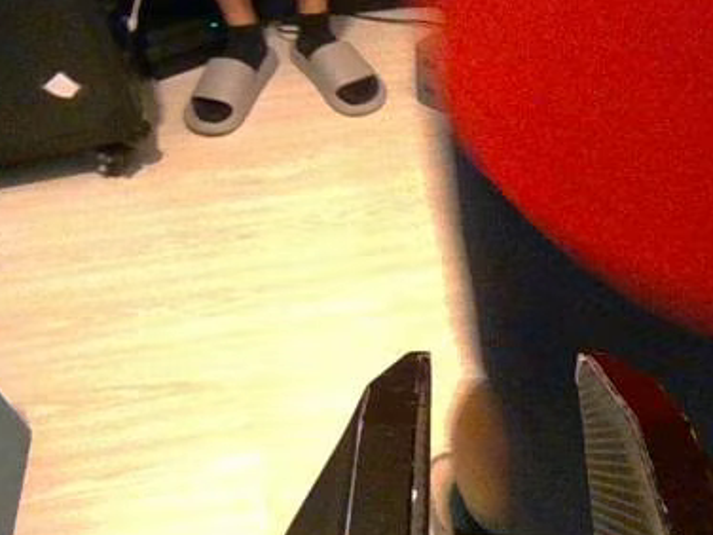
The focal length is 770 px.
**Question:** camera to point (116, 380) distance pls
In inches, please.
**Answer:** approximately 41.8 in

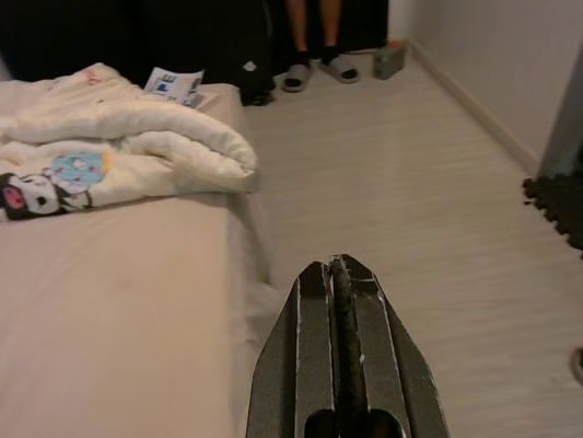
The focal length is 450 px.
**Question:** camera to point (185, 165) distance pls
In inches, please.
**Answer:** approximately 31.4 in

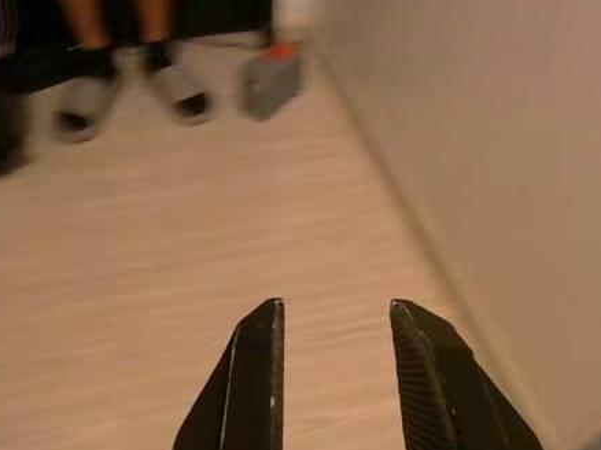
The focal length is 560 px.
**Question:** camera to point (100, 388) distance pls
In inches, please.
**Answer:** approximately 34.1 in

